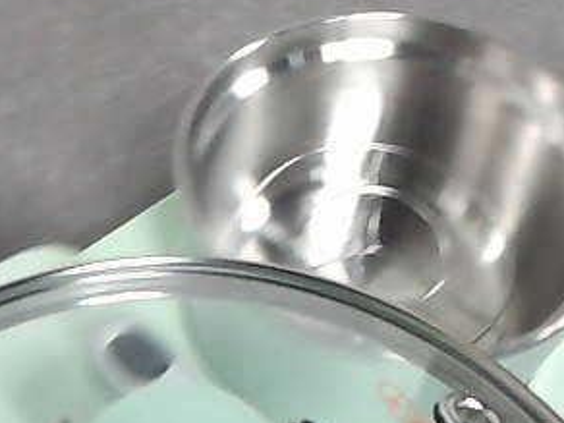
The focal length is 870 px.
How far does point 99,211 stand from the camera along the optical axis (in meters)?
0.473

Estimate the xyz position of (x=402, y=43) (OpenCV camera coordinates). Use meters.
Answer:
(0.048, -0.068, 0.368)

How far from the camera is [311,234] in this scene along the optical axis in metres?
0.380

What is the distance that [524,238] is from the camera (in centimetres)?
36.5

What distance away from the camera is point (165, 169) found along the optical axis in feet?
1.620

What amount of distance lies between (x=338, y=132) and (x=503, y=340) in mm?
131

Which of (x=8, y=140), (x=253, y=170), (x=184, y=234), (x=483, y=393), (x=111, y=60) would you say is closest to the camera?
(x=483, y=393)

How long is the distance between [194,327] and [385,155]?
0.208 m

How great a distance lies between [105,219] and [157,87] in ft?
0.332

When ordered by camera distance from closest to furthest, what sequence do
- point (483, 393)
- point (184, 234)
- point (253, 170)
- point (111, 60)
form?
point (483, 393), point (253, 170), point (184, 234), point (111, 60)

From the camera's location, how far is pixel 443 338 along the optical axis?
18.6 cm

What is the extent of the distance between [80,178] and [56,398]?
315 mm

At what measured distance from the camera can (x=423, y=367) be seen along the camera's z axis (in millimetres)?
189

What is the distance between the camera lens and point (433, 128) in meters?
0.380

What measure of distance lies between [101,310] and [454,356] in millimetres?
76

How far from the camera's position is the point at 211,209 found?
0.321 metres

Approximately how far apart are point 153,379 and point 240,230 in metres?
0.173

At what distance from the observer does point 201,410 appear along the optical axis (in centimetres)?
11.3

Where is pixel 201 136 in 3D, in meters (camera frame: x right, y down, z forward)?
(-0.030, -0.028, 0.325)

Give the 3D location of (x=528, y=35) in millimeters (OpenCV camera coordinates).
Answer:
(152, -109, 577)

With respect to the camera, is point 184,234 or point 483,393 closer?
point 483,393

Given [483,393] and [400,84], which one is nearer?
[483,393]

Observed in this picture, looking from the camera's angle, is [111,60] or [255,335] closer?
[255,335]
